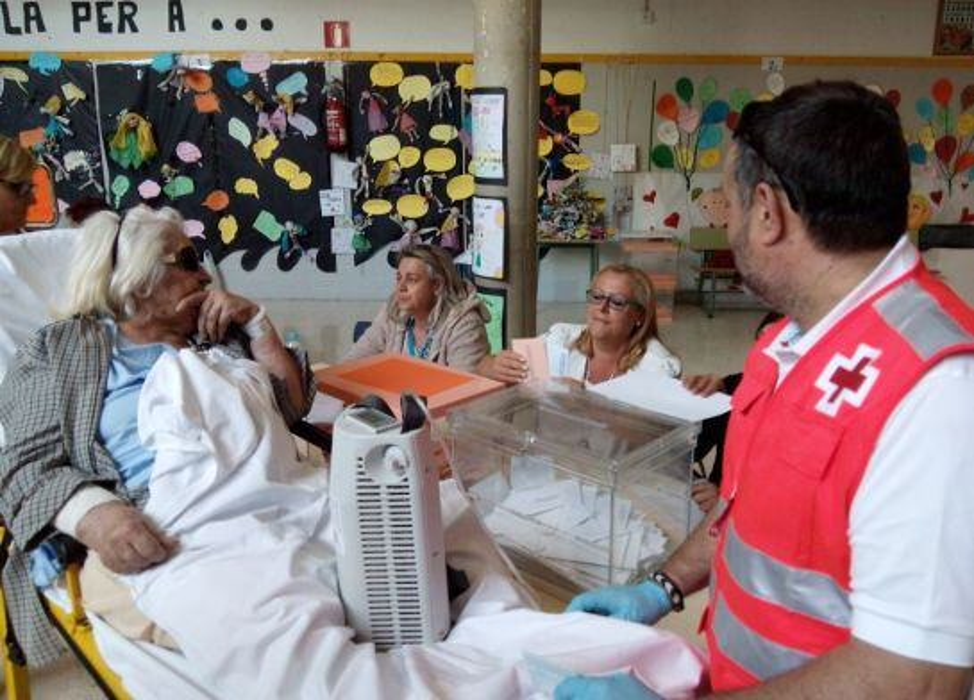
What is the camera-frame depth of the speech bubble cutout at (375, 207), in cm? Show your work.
Edges: (362, 208), (392, 206)
Real span across the line of sight ≈ 24.7 cm
Apparent span = √((392 - 362)² + (208 - 206)²) = 30 px
Focal length ≈ 730 px
Depth = focal length × real span / apparent span = 730 × 24.7 / 30 = 601.0 cm
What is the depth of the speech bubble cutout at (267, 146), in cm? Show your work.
Edges: (253, 154), (279, 140)
Real span across the line of sight ≈ 22.4 cm
Apparent span = √((279 - 253)² + (154 - 140)²) = 30 px
Depth = focal length × real span / apparent span = 730 × 22.4 / 30 = 545.1 cm
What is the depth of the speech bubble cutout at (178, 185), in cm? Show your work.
Edges: (164, 187), (195, 187)
Real span across the line of sight ≈ 24.5 cm
Apparent span = 195 - 164 = 31 px
Depth = focal length × real span / apparent span = 730 × 24.5 / 31 = 576.9 cm
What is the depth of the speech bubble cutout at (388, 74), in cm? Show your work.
Edges: (369, 74), (403, 74)
Real span across the line of sight ≈ 26.2 cm
Apparent span = 403 - 369 = 34 px
Depth = focal length × real span / apparent span = 730 × 26.2 / 34 = 562.5 cm
